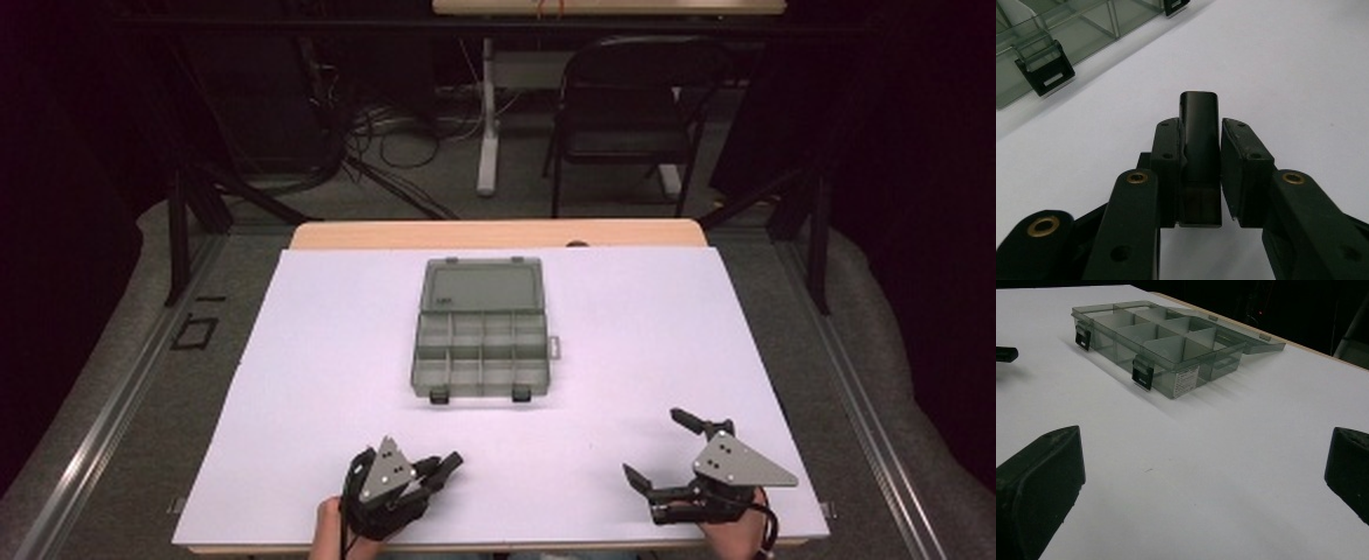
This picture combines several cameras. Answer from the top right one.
Depth estimate for the small black block at (1200, 145), please.
about 94 millimeters
Depth estimate for the spot at (1325, 138), please.
about 141 millimeters
Depth estimate for the spot at (1352, 38), please.
about 193 millimeters
Depth estimate for the spot at (1133, 74), please.
about 170 millimeters
Depth estimate for the spot at (1076, 13), please.
about 152 millimeters
Depth estimate for the spot at (1337, 209), please.
about 60 millimeters
Camera distance of the spot at (1222, 49)?
about 185 millimeters
How far off is the spot at (1346, 255) from whoever took this picture?
about 50 millimeters
